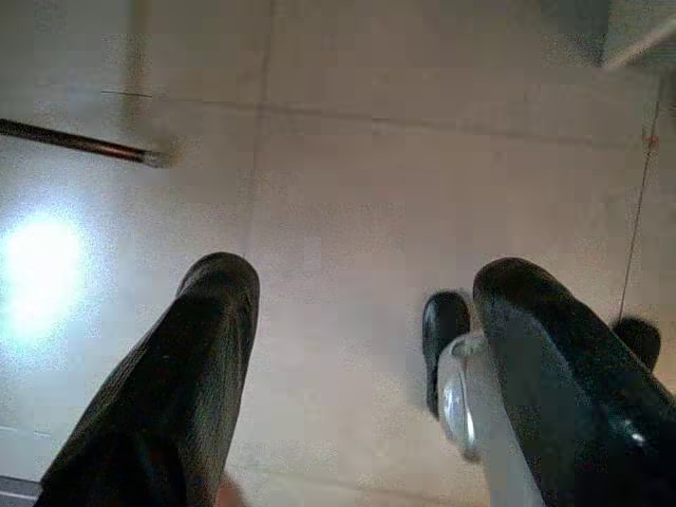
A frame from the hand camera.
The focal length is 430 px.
How much is the distance from the spot at (x=363, y=491) to the spot at (x=289, y=343)? In meters, please.
=> 0.259
Estimate how far the spot at (x=27, y=185) lies from the spot at (x=102, y=280) in the physical scene. In meters, please.
=> 0.195
Does the spot at (x=102, y=280) sit beyond the 1 metre mark from the camera? Return a boolean.
=> false
From the spot at (x=44, y=401), how far is the spot at (x=526, y=128)? In meters, please.
=> 0.879
Tell me how far into the scene the spot at (x=526, y=128) sits, measured from the camera. In meters, please.
=> 0.635
What's the camera depth reading for the spot at (x=504, y=237)? In meters, please.
=> 0.640
Work out how far the spot at (x=27, y=185) is from the camera's viewpoint. In meters, please.
=> 0.679
